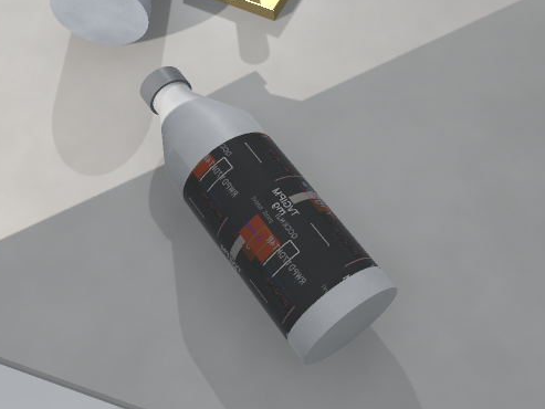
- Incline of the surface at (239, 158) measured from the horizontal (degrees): 5
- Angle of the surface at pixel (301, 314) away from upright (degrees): 48
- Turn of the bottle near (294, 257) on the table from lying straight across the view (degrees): 55
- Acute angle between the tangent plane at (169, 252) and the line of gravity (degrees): 90
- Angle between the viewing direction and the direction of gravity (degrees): 27
